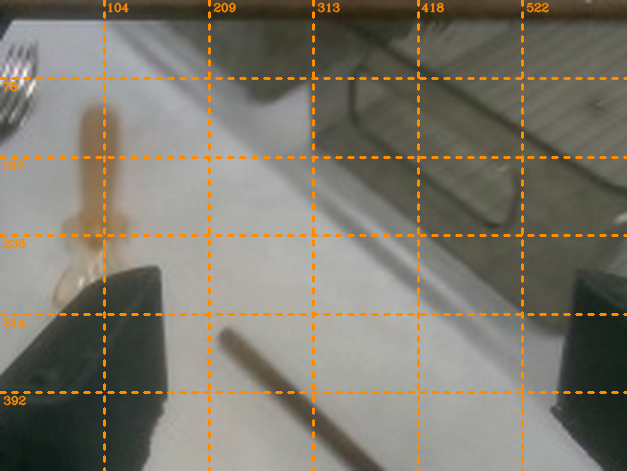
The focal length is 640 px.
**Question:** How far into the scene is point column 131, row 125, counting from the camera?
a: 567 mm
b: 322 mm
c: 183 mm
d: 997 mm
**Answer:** b

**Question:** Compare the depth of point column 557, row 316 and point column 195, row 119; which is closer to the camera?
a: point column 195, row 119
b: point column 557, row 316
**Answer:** b

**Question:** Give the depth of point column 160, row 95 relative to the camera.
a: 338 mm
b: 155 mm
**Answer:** a

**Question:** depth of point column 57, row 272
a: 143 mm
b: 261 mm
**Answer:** b

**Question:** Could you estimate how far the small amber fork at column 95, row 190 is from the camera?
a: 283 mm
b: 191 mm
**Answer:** a

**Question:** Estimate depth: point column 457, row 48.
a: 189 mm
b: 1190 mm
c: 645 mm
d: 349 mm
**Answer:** d

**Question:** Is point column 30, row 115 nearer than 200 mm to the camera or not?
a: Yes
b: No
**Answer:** b

